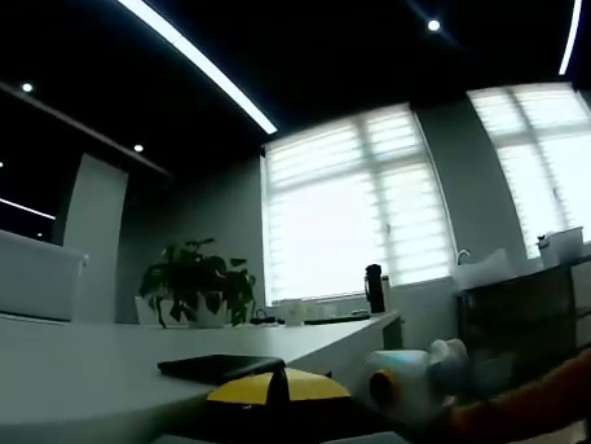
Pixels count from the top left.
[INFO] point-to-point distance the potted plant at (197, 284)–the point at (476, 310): 173 cm
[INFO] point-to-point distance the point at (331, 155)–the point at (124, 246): 336 cm
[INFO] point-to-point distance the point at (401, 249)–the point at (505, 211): 101 cm
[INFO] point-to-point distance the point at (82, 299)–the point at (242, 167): 236 cm
